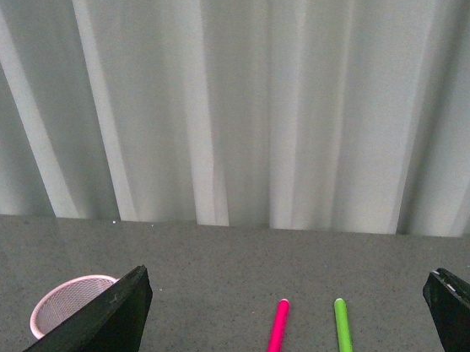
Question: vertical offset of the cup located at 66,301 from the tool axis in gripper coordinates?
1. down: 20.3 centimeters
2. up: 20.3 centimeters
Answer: 1

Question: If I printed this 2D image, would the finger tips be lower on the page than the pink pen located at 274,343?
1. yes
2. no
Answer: 2

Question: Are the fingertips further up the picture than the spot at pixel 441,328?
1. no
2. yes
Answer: 2

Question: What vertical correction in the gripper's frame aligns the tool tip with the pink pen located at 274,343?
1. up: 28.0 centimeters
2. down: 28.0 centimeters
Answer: 2

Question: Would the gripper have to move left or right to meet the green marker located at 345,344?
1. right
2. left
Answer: 1

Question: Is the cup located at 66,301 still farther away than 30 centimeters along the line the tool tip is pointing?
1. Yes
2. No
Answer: 2

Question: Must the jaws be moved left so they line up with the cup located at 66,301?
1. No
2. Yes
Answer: 2

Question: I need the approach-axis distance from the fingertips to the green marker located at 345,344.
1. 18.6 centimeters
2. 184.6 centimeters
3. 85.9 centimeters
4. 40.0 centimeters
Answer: 1

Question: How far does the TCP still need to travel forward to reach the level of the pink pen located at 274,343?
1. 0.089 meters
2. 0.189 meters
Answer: 2

